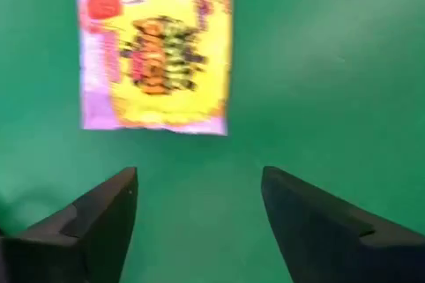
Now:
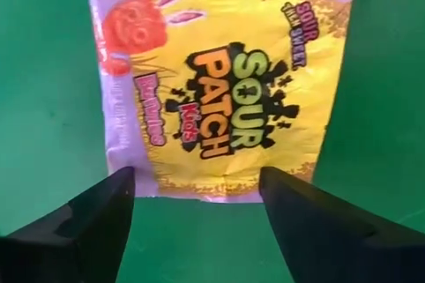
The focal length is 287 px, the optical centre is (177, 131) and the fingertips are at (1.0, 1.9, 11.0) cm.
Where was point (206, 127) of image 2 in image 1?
[148, 69]
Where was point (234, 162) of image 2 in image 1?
[170, 101]
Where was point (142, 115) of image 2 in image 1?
[106, 59]
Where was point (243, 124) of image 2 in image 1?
[173, 69]
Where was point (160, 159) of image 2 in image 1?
[118, 94]
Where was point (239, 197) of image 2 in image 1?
[179, 128]
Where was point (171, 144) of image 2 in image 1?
[125, 81]
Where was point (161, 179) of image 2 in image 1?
[117, 110]
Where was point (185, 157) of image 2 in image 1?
[135, 92]
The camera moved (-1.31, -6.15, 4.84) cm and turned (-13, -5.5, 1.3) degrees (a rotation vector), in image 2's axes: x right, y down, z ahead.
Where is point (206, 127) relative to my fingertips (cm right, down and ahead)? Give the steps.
In image 1: (148, 69)
Lens distortion: small
Without the rotation = (148, 69) rotated by (13, 5.5, -1.3) degrees = (172, -3)
Disparity in y = -3 − 127 = -130 px
Pixels from centre = -3 − 131 = -134 px
Depth = (focal length × move down − pixels from centre × move ahead) / disparity = (287 × (-6.15) − (-134) × 4.84) / (-130) = (-1765.05 − (-648.56)) / (-130) = -1116.49 / (-130) = 8.6 cm
Right of the camera = (x − centre x) × depth / focal length = (206 − 177) × 8.6 / 287 = 0.9 cm
Down from the camera = (y − centre y) × depth / focal length = (127 − 131) × 8.6 / 287 = -0.1 cm
Offset = (right, down, depth) − fingertips = (0.9, -0.1, 8.6) − (1.0, 1.9, 11.0) = (-0.1, -2.0, -2.4) cm
Between the fingers? no
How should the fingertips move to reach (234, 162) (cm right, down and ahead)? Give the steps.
In image 1: (170, 101)
Lens distortion: small
Without the rotation = (170, 101) rotated by (13, 5.5, -1.3) degrees = (197, 32)
Disparity in y = 32 − 162 = -130 px
Pixels from centre = 32 − 131 = -99 px
Depth = (focal length × move down − pixels from centre × move ahead) / disparity = (287 × (-6.15) − (-99) × 4.84) / (-130) = (-1765.05 − (-479.16)) / (-130) = -1285.89 / (-130) = 9.9 cm
Right of the camera = (x − centre x) × depth / focal length = (234 − 177) × 9.9 / 287 = 2.0 cm
Down from the camera = (y − centre y) × depth / focal length = (162 − 131) × 9.9 / 287 = 1.1 cm
Offset = (right, down, depth) − fingertips = (2.0, 1.1, 9.9) − (1.0, 1.9, 11.0) = (1.0, -0.8, -1.1) cm
Between the fingers? maybe
